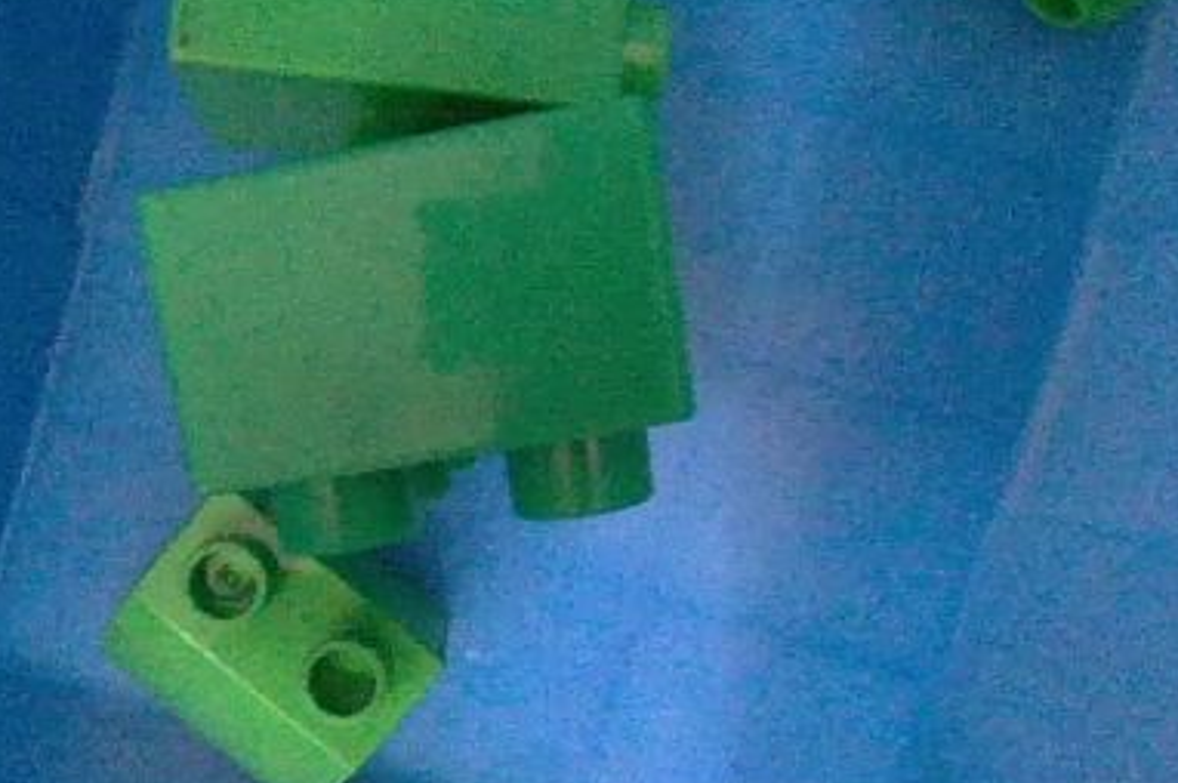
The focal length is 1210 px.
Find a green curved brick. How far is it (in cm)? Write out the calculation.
Position in the image: (285, 658)
Endpoints: (166, 547), (393, 728)
Apparent size = sqrt((393 - 166)**2 + (728 - 547)**2) = 290 px
Real size ~ 3.1 cm
Depth = focal length * real size / apparent size = 1210 * 3.1 / 290 = 12.9 cm
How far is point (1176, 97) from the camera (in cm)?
14.5
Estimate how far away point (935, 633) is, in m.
0.158
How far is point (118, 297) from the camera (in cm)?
15.6
